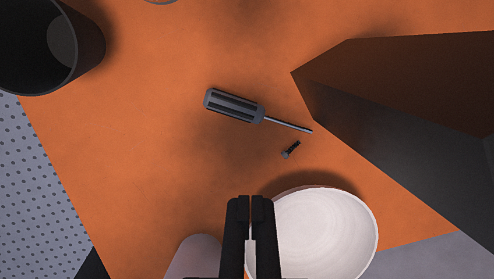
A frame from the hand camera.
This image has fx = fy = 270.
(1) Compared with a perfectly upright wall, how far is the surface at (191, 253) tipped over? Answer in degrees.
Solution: 11
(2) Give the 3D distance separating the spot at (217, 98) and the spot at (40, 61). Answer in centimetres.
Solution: 14.8
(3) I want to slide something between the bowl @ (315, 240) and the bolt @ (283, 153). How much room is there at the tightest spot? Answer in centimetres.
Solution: 3.1
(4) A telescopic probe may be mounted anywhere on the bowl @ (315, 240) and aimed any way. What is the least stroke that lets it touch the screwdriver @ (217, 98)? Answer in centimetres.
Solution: 5.3
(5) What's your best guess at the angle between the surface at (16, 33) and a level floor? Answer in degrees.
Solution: 82
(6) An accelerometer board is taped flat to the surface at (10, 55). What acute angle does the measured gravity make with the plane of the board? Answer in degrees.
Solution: 8
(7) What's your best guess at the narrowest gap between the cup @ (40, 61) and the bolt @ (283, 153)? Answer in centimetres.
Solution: 19.3
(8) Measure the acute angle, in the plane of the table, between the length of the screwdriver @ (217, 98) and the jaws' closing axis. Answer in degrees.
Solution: 20
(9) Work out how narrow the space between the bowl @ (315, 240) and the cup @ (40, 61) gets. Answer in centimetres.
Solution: 19.5
